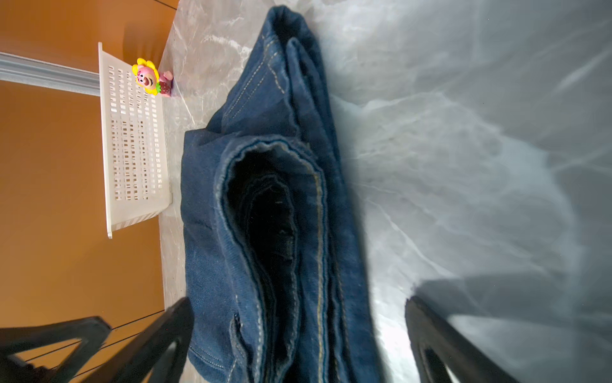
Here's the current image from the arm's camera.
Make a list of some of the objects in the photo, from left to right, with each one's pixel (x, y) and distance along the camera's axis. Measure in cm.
1. white plastic basket: [137, 190], 41.0 cm
2. pink toy figurine: [147, 76], 39.5 cm

